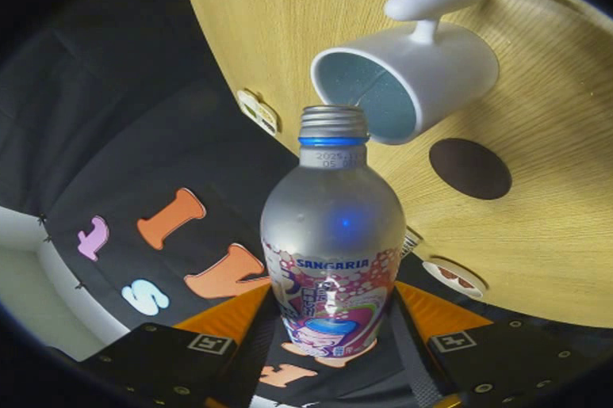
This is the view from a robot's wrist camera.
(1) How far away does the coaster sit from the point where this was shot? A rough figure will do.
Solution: about 21 cm
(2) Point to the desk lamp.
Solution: This photo doesn't show any desk lamp.
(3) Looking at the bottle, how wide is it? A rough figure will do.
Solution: about 6 cm
